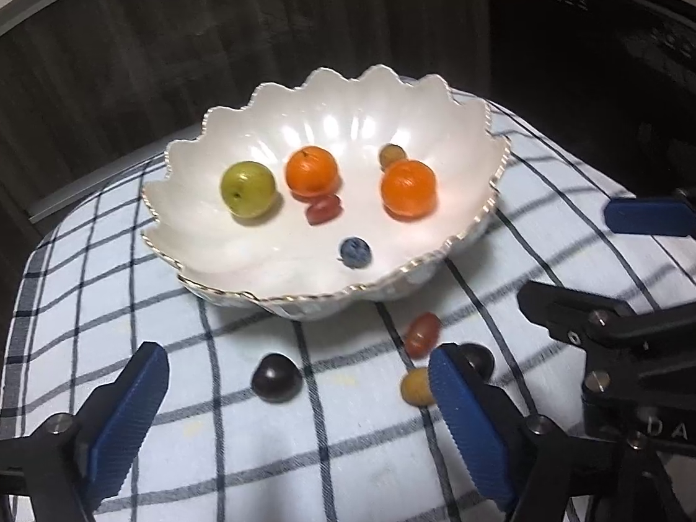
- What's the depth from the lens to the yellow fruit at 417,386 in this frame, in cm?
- 18.8 cm
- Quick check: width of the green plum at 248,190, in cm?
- 4.6 cm
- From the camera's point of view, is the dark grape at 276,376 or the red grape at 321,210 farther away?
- the red grape
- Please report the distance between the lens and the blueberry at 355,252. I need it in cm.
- 26.0 cm
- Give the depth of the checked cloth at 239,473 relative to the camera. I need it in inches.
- 7.4 in
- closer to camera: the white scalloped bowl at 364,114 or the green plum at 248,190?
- the green plum
